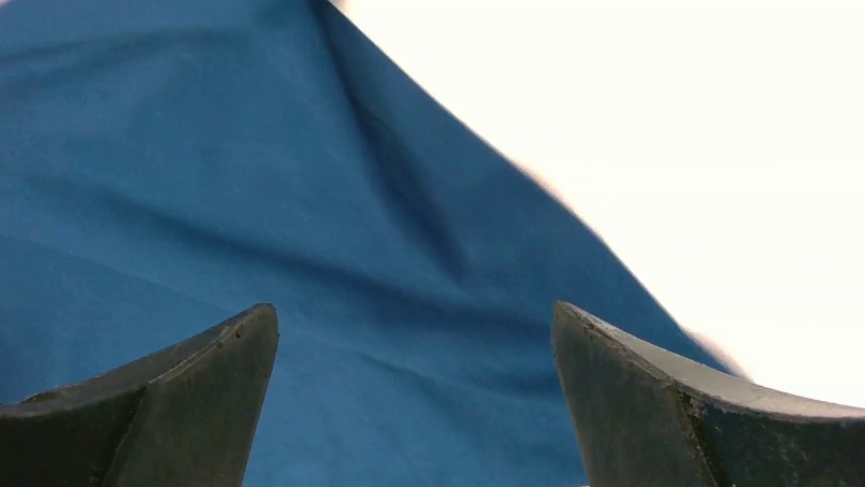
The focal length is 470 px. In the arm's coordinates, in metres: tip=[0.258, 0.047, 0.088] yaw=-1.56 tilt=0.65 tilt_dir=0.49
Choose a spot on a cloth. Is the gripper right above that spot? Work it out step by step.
Cloth: pixel (211, 165)
Spot straight below the gripper: (467, 253)
Gap right in the picture ≈ -0.139 m
Gap up in the picture ≈ 0.036 m
Picture right, in the arm's axes = (cos(yaw), sin(yaw)) = (cos(-1.56), sin(-1.56)) = (0.011, -1.000)
Picture up, in the arm's axes = (-sin(yaw), cos(yaw)) = (1.000, 0.011)
Move = gap right · picture right + gap up · picture up = -0.139 · (0.011, -1.000) + 0.036 · (1.000, 0.011) = (0.034, 0.139) m
New position = tip + move = (0.258, 0.047) + (0.034, 0.139) = (0.292, 0.186) m
Length of the move = √(0.034² + 0.139²) = 0.143 m
Lined up (within 0.02 m)? 0.143 ≥ 0.02, so no
